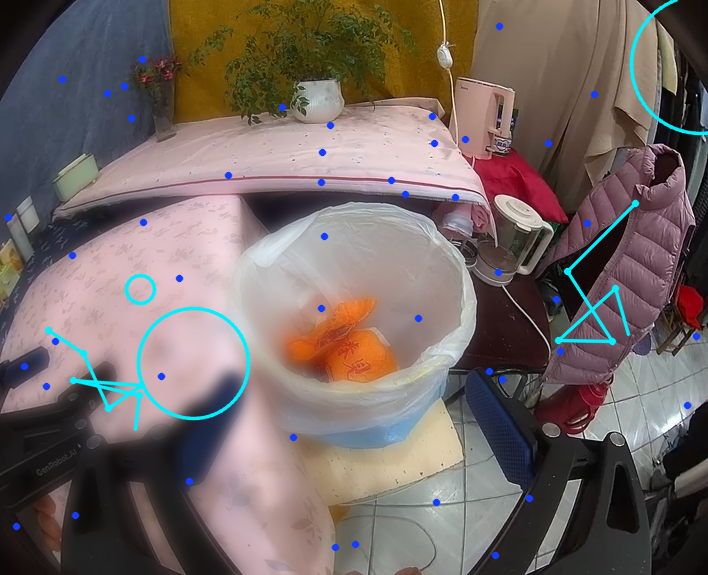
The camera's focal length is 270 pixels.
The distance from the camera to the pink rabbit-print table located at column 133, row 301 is 26.8 centimeters.
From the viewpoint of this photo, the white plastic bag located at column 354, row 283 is 42.9 centimeters away.
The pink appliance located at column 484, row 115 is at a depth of 57.9 centimeters.
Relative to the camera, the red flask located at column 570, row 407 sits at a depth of 66.4 centimeters.
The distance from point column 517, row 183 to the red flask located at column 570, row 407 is 75.3 centimeters.
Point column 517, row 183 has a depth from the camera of 64.5 centimeters.
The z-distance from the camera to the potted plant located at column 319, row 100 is 62.4 centimeters.
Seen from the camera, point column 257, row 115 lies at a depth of 71.5 centimeters.
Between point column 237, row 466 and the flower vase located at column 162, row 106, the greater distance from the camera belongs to the flower vase located at column 162, row 106.
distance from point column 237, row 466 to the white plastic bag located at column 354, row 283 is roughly 31.8 centimeters
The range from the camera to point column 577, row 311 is 55.2 centimeters.
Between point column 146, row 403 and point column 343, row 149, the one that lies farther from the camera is point column 343, row 149.
